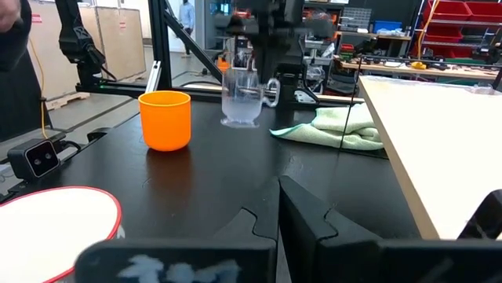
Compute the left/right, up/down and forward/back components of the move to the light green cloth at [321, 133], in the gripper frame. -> Right 13.0 centimeters, down 10.9 centimeters and forward 39.8 centimeters.
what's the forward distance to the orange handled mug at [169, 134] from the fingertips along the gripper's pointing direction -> 31.4 centimeters.
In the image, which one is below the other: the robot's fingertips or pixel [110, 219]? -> Pixel [110, 219].
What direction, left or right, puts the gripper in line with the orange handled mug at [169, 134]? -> Left.
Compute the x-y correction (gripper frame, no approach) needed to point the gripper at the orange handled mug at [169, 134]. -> Left 15.4 centimeters and down 8.4 centimeters.
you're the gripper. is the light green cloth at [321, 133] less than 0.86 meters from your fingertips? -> Yes.
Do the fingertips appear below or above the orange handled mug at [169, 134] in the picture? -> Below.
